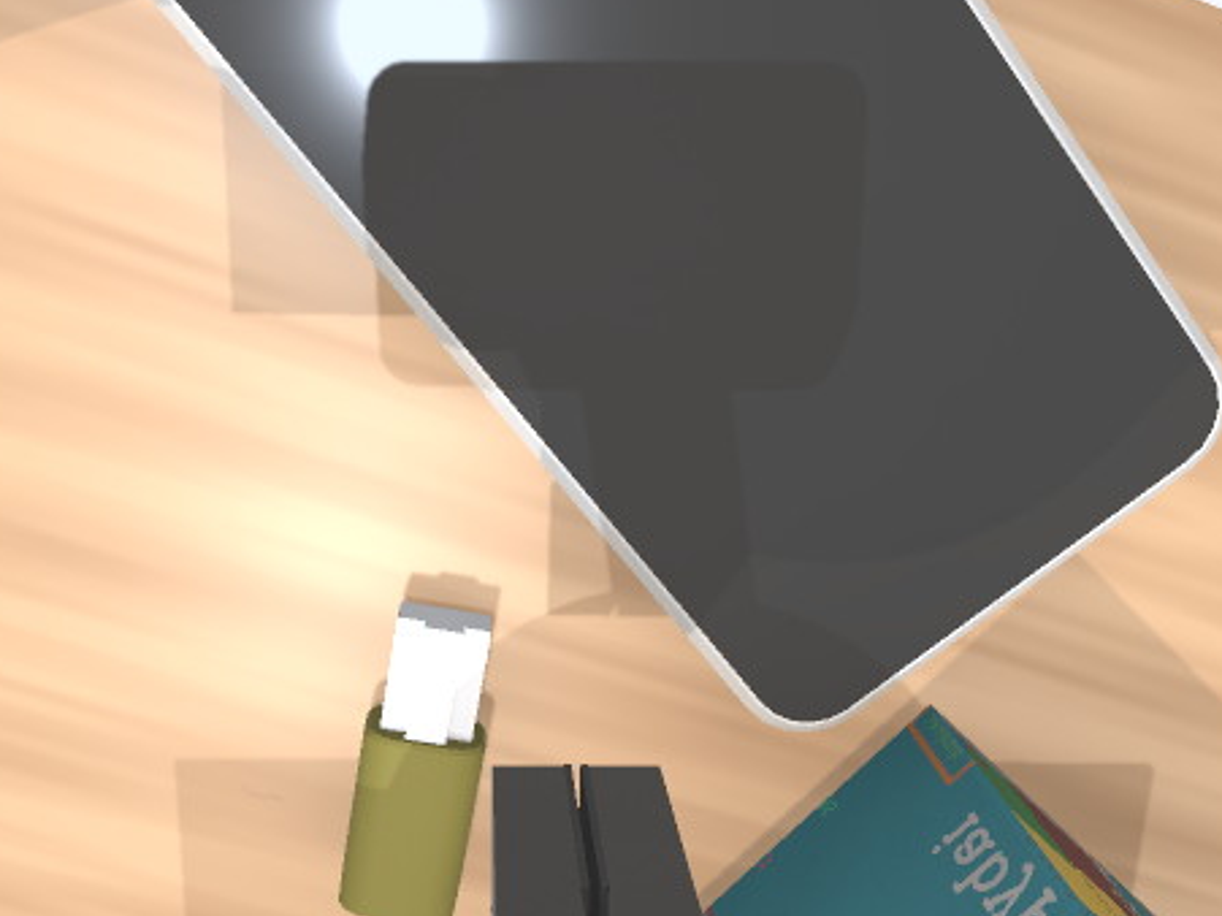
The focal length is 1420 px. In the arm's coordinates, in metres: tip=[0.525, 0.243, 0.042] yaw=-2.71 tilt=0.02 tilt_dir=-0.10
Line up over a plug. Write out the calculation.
Plug: pixel (418, 771)
Spot straight below the gripper: (554, 661)
Error right in the image ≈ -0.017 m
Error up in the image ≈ -0.010 m
Image right, in the arm's axes = (cos(yaw), sin(yaw)) = (cos(-2.71), sin(-2.71)) = (-0.908, -0.418)
Image up, in the arm's axes = (-sin(yaw), cos(yaw)) = (0.418, -0.908)
Move = error right * image right + error up * image up = -0.017 * (-0.908, -0.418) + (-0.010) * (0.418, -0.908) = (0.011, 0.016) m
New position = tip + move = (0.525, 0.243) + (0.011, 0.016) = (0.536, 0.259) m
Length of the move = sqrt(0.011^2 + 0.016^2) = 0.019 m
Lined up to begin with (within 0.02 m)? 0.019 < 0.02, so yes
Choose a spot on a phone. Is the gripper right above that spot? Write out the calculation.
Phone: pixel (743, 277)
Spot straight below the gripper: (554, 661)
Error right in the image ≈ 0.020 m
Error up in the image ≈ 0.050 m
Image right, in the arm's axes = (cos(yaw), sin(yaw)) = (cos(-2.71), sin(-2.71)) = (-0.908, -0.418)
Image up, in the arm's axes = (-sin(yaw), cos(yaw)) = (0.418, -0.908)
Move = error right * image right + error up * image up = 0.020 * (-0.908, -0.418) + 0.050 * (0.418, -0.908) = (0.003, -0.054) m
New position = tip + move = (0.525, 0.243) + (0.003, -0.054) = (0.528, 0.189) m
Length of the move = sqrt(0.003^2 + (-0.054)^2) = 0.054 m
Lined up (within 0.02 m)? 0.054 >= 0.02, so no
